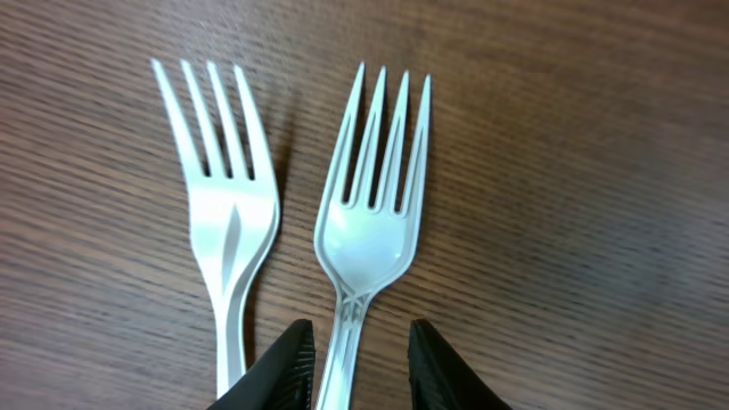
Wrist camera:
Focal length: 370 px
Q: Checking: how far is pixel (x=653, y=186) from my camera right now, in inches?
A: 4.2in
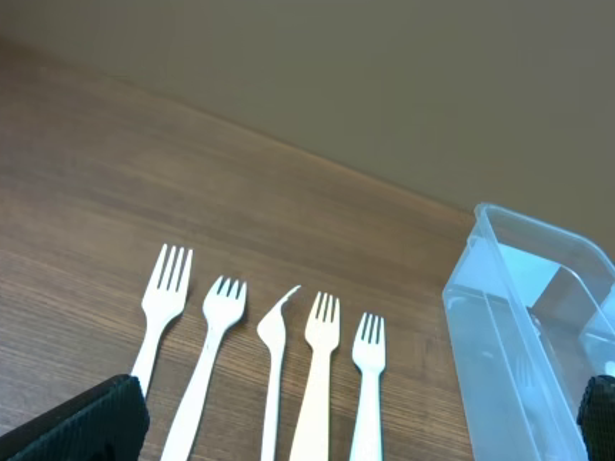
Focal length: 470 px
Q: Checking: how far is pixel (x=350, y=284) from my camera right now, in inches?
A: 16.3in
